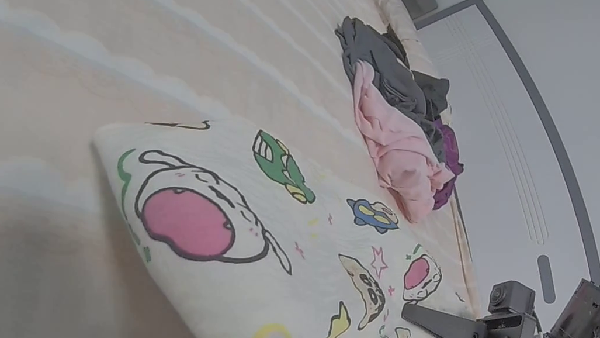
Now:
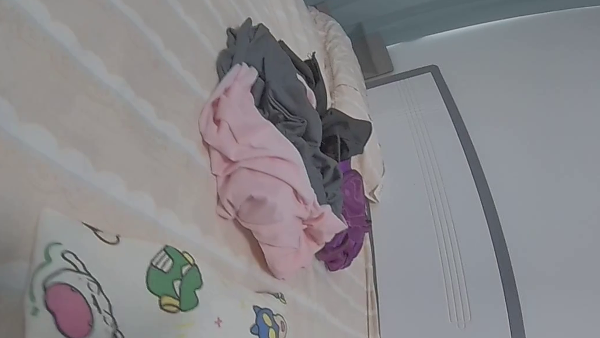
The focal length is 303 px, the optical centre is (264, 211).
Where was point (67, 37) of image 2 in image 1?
[294, 89]
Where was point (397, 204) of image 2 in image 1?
[468, 138]
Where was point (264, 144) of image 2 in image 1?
[399, 127]
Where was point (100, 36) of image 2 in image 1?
[303, 79]
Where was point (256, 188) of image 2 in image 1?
[406, 163]
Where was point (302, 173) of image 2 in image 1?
[427, 144]
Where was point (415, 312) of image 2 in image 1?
[499, 235]
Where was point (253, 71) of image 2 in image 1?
[370, 66]
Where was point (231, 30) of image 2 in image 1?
[337, 31]
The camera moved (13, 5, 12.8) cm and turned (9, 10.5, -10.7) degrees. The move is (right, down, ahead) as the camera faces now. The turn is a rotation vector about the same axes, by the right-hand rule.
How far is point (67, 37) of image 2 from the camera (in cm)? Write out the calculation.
Match in image 1: (294, 89)
Lens distortion: too large to triangulate
Estimated depth: about 17.0 cm
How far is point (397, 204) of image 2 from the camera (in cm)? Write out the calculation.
Match in image 1: (468, 138)
Lens distortion: too large to triangulate
Estimated depth: about 102.2 cm
